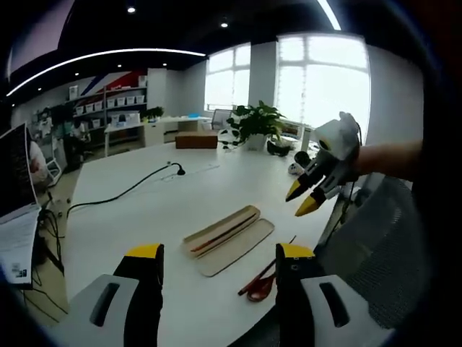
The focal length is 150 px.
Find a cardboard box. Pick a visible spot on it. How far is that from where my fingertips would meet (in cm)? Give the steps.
Where the fingertips would meet: at (221, 234), depth ≈ 12.4 cm
Cardboard box: at (204, 139), depth ≈ 103.6 cm
Forward = object depth - fingertip depth = 103.6 - 12.4 = 91.2 cm
Right of the fingertips ≈ -13.7 cm
Down from the fingertips ≈ -29.7 cm
Distance = √(forward² + right² + down²) = √(91.2² + (-13.7)² + (-29.7)²) = 96.9 cm
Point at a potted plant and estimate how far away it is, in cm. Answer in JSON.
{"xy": [254, 124], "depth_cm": 102.5}
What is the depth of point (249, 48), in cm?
260.7
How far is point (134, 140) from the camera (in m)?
4.22
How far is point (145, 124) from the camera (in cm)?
254.2
